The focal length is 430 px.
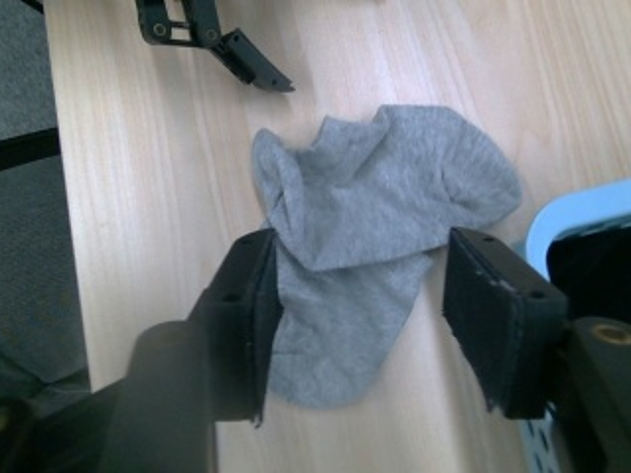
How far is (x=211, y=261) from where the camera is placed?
0.751 feet

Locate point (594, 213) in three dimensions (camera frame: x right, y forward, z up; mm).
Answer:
(87, 131, 7)

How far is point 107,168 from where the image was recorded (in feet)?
0.797

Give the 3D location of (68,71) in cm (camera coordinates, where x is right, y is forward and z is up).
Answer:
(-14.6, 25.4, 9.7)

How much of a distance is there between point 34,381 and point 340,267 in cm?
31.8

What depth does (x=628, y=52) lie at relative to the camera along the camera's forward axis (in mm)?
216

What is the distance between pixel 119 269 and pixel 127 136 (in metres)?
0.075

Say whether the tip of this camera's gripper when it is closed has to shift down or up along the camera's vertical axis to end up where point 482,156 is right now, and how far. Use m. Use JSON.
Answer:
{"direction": "up", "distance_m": 0.045}

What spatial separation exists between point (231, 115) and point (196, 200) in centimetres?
5.1

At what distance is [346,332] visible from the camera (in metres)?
0.195

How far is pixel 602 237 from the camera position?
16.1cm

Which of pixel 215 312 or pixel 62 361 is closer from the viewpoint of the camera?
pixel 215 312

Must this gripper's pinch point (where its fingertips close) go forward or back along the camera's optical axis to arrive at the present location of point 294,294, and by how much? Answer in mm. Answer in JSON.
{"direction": "forward", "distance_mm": 83}

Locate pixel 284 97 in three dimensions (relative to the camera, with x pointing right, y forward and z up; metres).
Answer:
(-0.017, 0.236, 0.076)

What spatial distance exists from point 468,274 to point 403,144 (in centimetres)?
13.5

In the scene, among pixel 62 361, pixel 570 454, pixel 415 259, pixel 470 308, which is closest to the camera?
pixel 570 454

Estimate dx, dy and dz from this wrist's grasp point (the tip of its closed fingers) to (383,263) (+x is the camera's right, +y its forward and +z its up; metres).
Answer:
(0.020, 0.084, -0.006)

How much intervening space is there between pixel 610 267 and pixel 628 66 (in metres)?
0.108

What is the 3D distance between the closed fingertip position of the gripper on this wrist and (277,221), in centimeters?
9.1

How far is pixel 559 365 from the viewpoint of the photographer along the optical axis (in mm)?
67

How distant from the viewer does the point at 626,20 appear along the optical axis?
218mm

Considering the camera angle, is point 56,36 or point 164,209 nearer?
point 164,209

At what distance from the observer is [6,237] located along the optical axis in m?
0.324

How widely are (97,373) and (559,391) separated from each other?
0.229 m

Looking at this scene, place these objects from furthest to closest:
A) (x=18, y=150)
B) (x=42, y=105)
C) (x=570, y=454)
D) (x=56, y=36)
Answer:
(x=42, y=105) > (x=18, y=150) > (x=56, y=36) > (x=570, y=454)

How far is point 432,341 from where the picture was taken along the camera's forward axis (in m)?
0.211
